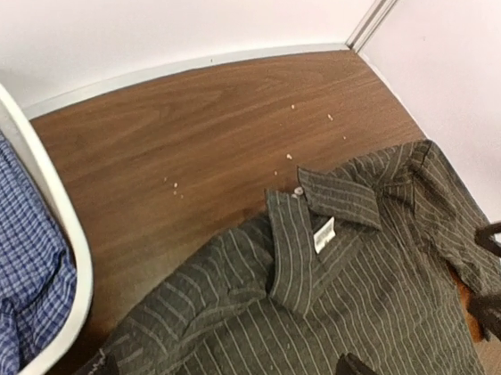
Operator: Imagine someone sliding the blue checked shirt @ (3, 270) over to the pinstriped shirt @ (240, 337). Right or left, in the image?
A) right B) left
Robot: A)
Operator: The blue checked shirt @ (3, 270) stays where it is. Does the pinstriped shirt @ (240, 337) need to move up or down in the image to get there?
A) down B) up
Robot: B)
